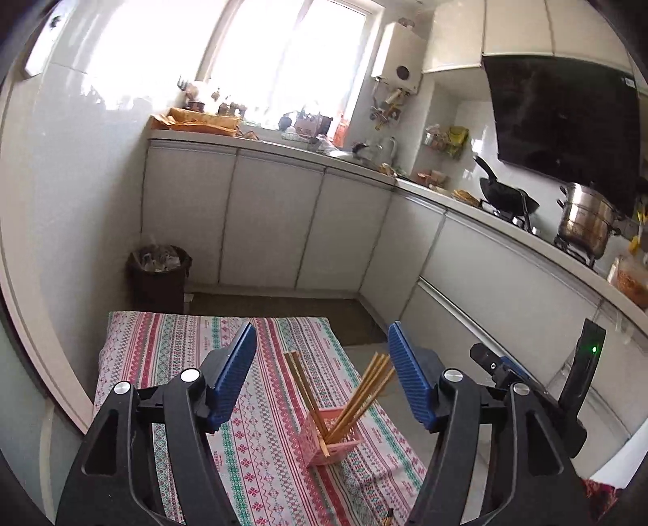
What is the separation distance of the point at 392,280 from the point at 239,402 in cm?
96.4

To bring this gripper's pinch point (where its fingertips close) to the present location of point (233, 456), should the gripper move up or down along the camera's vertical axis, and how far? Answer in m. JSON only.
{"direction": "down", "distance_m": 0.282}

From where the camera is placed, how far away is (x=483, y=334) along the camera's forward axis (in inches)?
28.07

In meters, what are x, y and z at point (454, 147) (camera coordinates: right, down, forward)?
(0.856, -0.772, 1.346)

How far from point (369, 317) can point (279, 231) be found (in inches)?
27.27

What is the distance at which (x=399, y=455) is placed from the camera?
1.193ft

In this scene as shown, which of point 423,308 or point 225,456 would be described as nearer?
point 225,456

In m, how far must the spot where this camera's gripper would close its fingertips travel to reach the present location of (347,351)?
1.026

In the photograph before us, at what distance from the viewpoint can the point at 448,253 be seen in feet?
2.945

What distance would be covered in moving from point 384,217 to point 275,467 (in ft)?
3.974

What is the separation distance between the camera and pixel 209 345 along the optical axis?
1.665ft

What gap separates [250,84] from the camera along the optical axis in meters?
1.262

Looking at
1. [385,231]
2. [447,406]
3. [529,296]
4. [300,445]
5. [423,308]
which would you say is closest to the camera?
[447,406]

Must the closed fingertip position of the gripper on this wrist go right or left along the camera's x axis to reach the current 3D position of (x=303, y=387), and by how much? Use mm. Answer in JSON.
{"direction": "left", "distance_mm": 29}

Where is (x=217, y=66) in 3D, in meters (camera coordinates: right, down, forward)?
(-0.688, -1.285, 1.120)

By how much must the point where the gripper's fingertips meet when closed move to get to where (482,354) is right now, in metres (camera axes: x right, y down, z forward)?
(0.151, 0.051, 0.062)

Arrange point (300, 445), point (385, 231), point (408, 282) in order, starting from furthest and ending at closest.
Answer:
point (385, 231) → point (408, 282) → point (300, 445)

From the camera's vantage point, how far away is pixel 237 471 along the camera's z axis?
27.9 cm

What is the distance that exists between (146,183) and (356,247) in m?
1.071

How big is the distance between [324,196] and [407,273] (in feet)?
1.711

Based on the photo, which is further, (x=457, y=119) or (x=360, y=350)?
(x=457, y=119)

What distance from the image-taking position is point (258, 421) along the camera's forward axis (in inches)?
15.10

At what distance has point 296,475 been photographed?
0.301m

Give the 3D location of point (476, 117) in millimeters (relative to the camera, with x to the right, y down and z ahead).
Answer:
(1014, -982, 1221)

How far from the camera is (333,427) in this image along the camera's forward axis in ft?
1.113

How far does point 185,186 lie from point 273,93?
96.4 cm
